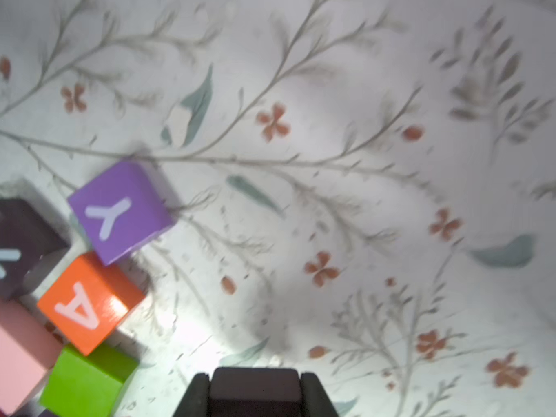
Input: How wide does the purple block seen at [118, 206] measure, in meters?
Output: About 0.032m.
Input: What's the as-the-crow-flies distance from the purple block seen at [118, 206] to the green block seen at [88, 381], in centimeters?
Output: About 7.2cm.
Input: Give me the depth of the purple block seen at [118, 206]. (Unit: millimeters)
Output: About 109mm.
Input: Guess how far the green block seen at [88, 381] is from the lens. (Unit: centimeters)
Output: About 11.7cm.
